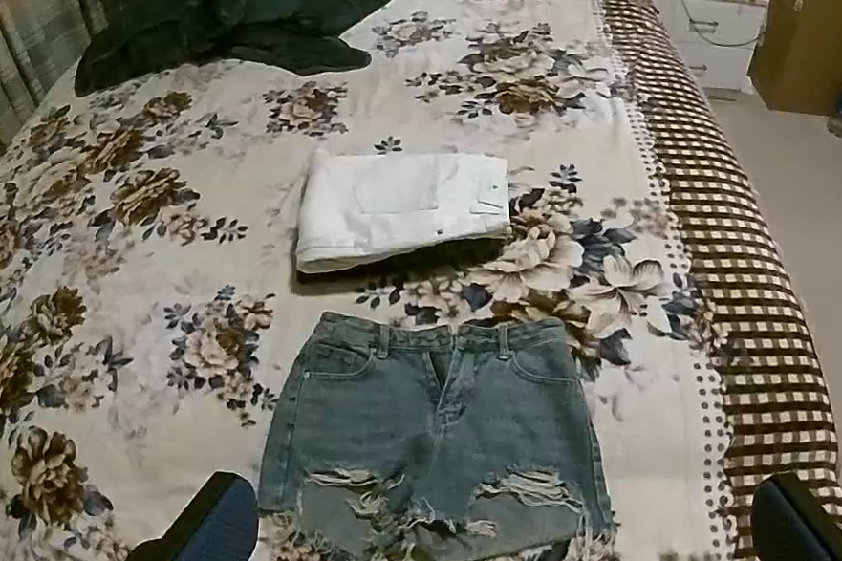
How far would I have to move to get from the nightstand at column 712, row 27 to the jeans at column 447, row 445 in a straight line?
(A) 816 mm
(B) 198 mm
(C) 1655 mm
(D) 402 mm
C
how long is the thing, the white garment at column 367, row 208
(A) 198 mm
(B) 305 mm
B
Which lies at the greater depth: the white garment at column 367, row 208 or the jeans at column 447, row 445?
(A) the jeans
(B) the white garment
B
